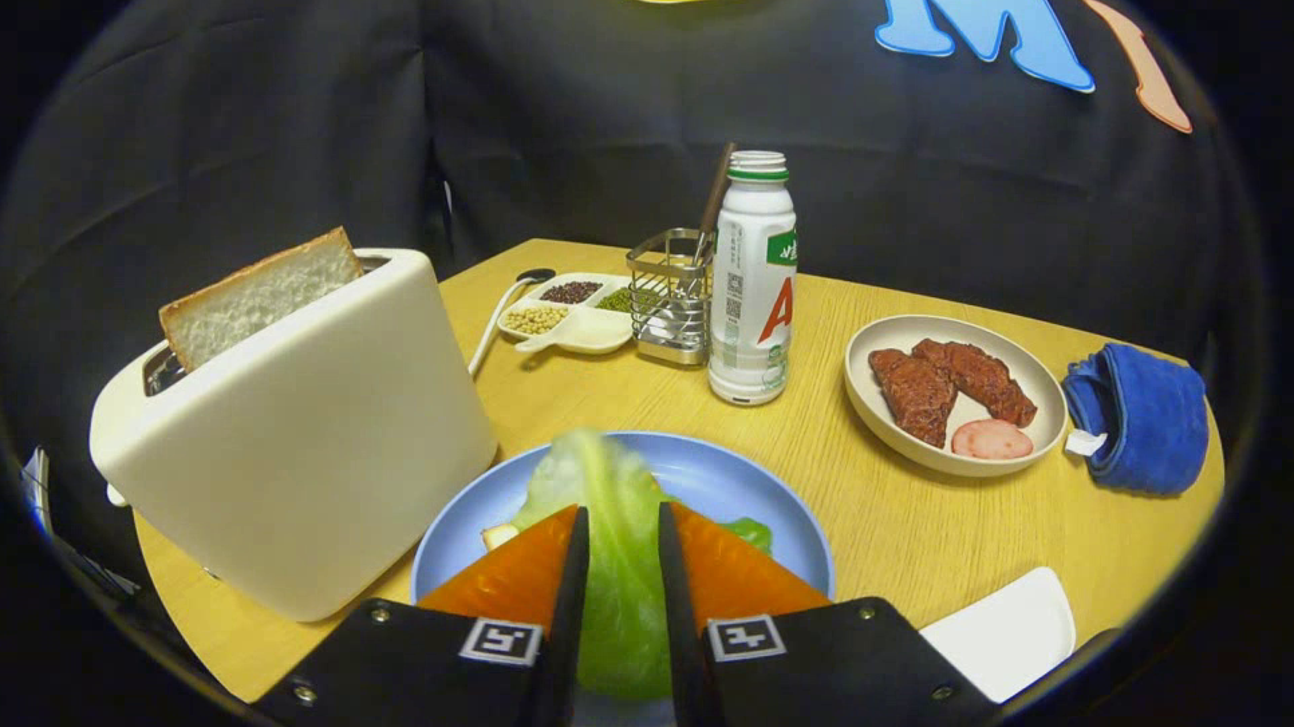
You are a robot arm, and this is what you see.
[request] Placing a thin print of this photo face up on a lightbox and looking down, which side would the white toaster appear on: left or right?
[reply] left
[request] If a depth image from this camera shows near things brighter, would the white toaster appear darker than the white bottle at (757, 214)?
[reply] no
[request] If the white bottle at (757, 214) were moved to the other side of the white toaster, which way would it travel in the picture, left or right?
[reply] left
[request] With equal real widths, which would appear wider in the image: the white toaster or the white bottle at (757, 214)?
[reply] the white toaster
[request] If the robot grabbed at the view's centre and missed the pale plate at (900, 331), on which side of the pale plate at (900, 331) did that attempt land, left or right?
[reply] left
